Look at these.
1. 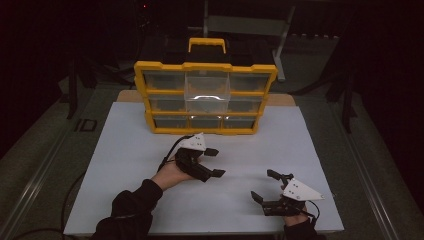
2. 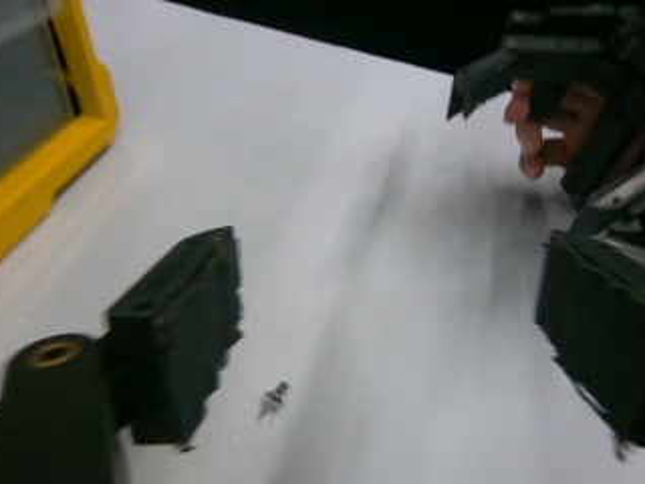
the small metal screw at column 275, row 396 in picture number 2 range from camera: 19.6cm.
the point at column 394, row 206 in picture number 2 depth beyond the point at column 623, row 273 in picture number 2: 22.2cm.
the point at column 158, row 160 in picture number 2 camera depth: 29.4cm.
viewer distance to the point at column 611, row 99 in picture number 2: 22.0cm.
